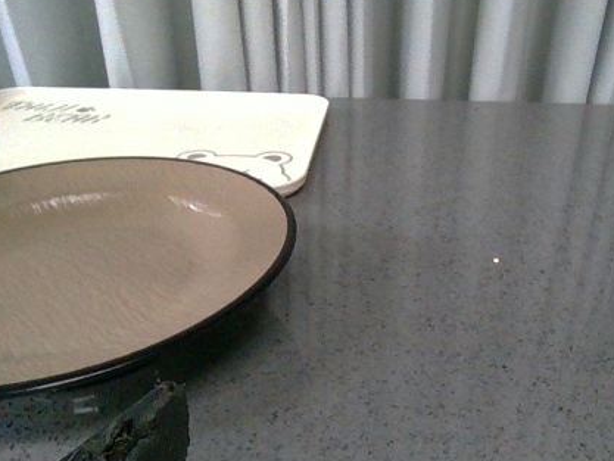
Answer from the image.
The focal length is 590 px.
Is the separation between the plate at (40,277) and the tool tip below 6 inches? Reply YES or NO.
NO

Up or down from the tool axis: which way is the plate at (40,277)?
down

